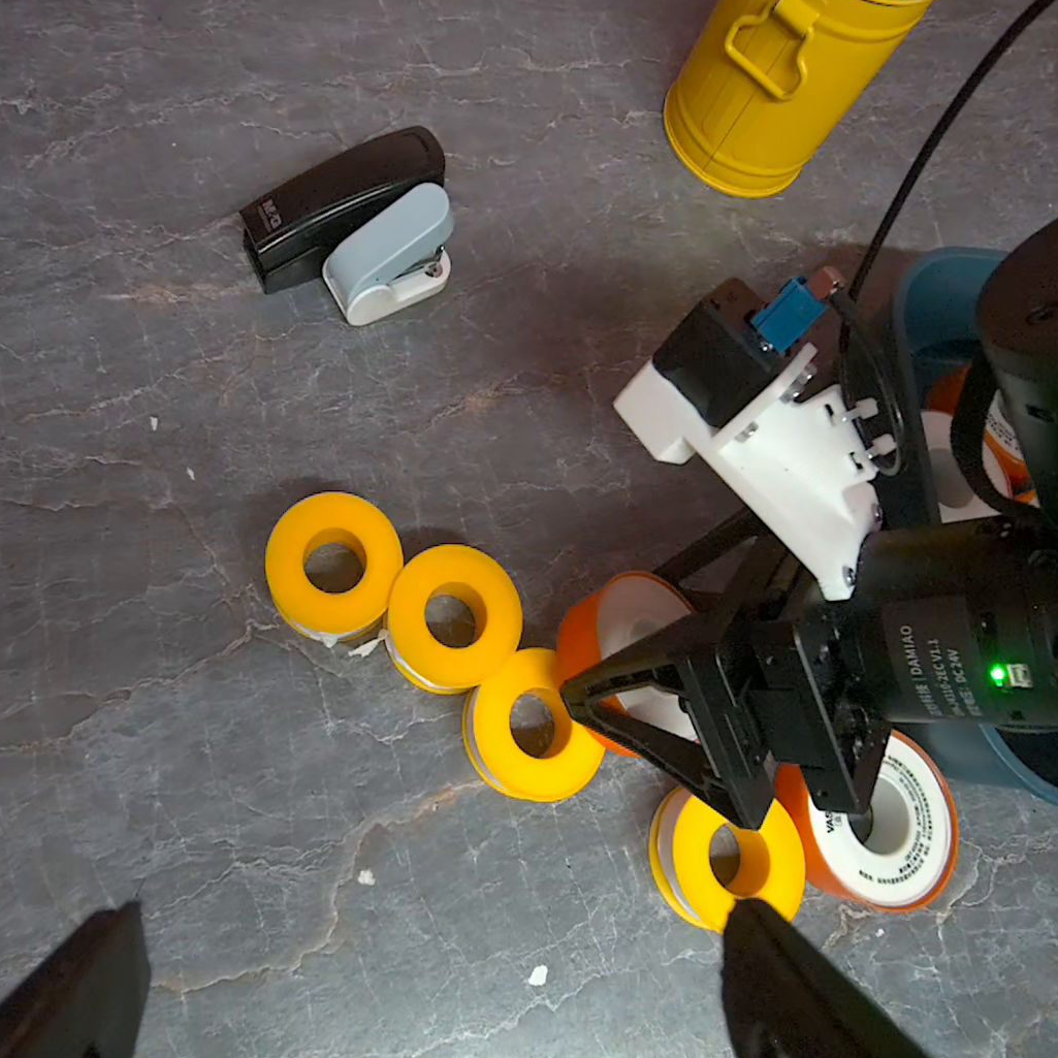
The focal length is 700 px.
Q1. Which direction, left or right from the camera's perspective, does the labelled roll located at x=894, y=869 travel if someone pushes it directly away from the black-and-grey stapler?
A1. right

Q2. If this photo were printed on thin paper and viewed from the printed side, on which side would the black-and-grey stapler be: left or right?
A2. left

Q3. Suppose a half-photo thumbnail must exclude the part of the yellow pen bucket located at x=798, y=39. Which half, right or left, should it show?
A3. left

